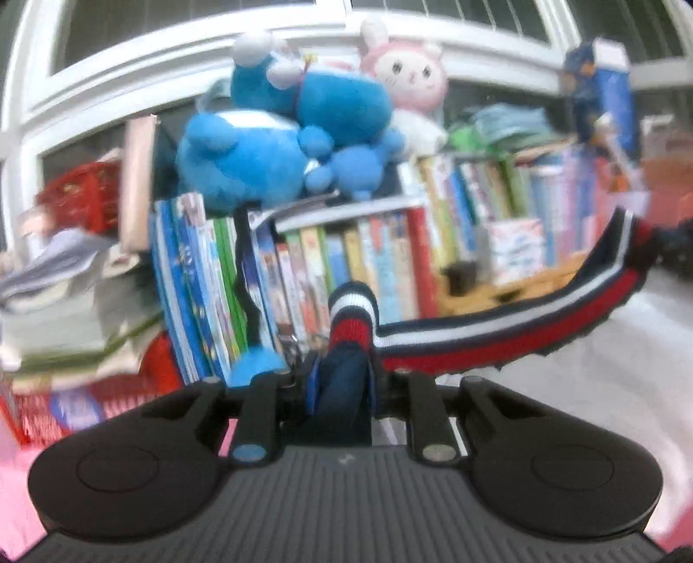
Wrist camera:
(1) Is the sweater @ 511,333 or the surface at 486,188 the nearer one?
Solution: The sweater @ 511,333
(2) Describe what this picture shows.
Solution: A black gripper is at a piece of dark knitted fabric with white and red stripes, in front of shelves full of books with stuffed toys on top and windows behind.
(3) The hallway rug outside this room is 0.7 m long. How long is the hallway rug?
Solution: The hallway rug is 0.7 m long.
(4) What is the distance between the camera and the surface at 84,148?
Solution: 16.7 inches
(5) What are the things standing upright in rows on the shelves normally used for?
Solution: They are normally used for reading.
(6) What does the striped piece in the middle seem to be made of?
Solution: Knitted fabric
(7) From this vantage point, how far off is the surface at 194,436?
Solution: 2.4 inches
